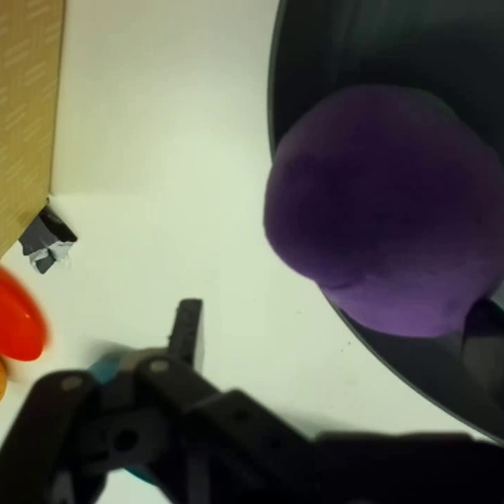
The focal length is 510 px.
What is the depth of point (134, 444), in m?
0.12
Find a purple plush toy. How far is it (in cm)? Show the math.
Location: (390, 222)
Endpoints: (322, 290), (464, 125)
Size in the image = √((464 - 322)² + (290 - 125)²) = 218 px
Actual size ≈ 6.1 cm
Depth = focal length × actual size / size in the image = 510 × 6.1 / 218 = 14.3 cm
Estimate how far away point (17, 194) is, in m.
0.27
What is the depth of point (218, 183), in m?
0.25
